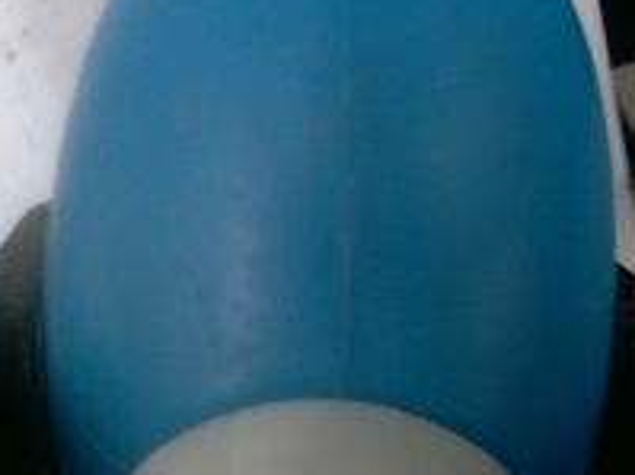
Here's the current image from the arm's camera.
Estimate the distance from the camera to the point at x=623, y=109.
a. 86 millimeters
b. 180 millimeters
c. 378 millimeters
c
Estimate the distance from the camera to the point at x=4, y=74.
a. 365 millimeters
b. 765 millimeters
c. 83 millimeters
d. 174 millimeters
a
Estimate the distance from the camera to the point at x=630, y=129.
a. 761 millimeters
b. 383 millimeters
b
